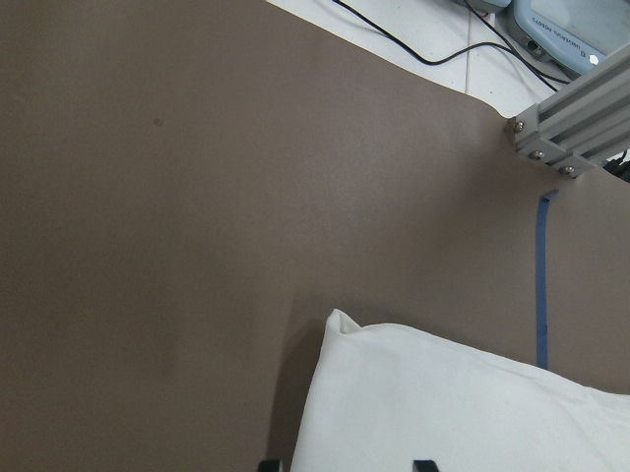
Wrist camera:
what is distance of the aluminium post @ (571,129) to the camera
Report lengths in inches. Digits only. 12.8
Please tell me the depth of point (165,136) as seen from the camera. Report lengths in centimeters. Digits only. 24.6
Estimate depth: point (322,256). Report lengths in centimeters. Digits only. 26.3
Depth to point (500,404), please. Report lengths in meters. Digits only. 0.282
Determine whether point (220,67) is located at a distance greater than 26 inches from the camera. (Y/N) N.
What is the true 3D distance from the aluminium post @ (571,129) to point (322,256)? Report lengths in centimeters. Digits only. 20.8
